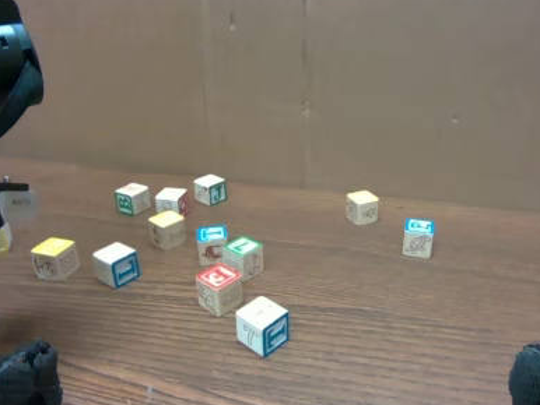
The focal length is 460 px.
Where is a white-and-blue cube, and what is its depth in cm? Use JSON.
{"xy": [418, 226], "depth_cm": 47.7}
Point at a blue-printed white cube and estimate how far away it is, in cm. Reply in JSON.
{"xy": [263, 319], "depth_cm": 35.0}
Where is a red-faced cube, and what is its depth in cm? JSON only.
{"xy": [220, 284], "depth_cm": 39.2}
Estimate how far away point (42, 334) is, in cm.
37.8
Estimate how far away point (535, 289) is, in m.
0.43
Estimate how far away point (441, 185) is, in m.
0.60
